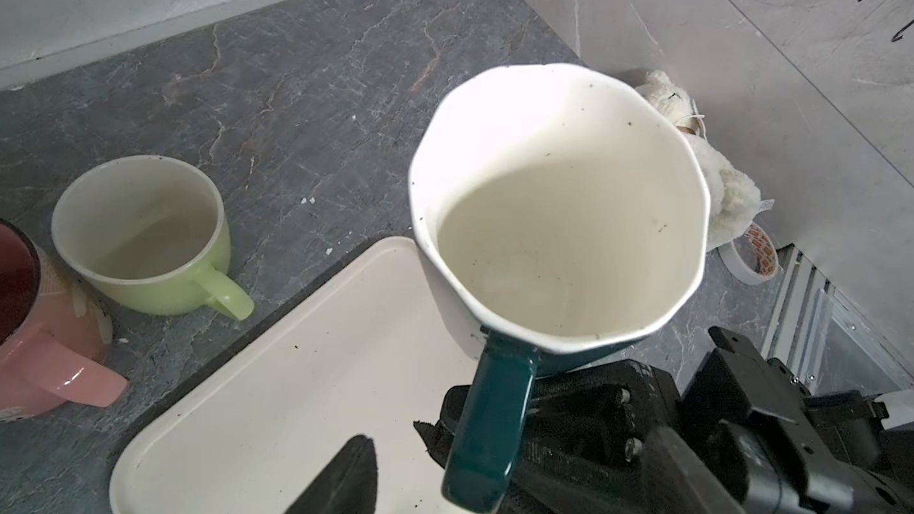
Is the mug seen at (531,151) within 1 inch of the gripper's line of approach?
nope
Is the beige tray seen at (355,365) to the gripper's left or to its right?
left
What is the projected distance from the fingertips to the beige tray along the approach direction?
8.4 inches
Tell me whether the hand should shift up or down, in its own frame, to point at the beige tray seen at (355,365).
down
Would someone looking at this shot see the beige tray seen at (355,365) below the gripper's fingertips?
nope
